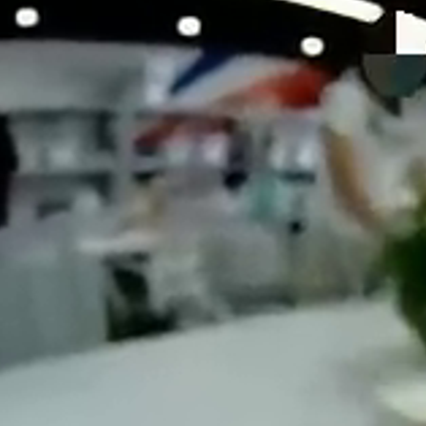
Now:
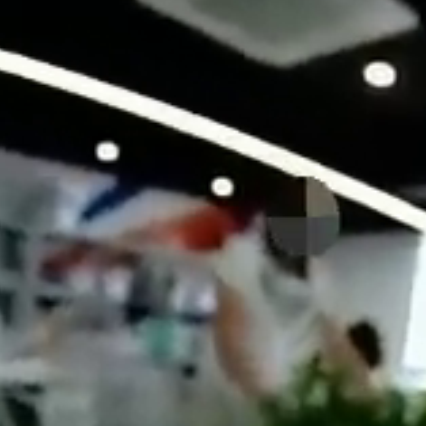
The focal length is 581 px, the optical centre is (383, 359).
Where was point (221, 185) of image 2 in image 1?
[310, 44]
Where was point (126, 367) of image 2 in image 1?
[231, 227]
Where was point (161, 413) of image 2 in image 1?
[270, 266]
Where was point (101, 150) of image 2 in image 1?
[183, 25]
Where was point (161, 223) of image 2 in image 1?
[254, 86]
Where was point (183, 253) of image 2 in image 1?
[279, 112]
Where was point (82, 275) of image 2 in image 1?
[178, 145]
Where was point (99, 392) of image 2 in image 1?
[205, 252]
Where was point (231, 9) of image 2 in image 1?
out of view
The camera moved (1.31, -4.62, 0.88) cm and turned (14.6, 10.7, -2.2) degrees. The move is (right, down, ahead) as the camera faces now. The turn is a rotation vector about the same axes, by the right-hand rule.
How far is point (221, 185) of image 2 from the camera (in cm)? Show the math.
Match in image 1: (310, 44)
Lens distortion: too large to triangulate
Depth by eye ≈ 614.0 cm
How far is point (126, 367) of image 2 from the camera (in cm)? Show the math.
Match in image 1: (231, 227)
Lens distortion: too large to triangulate
Depth by eye ≈ 272.5 cm
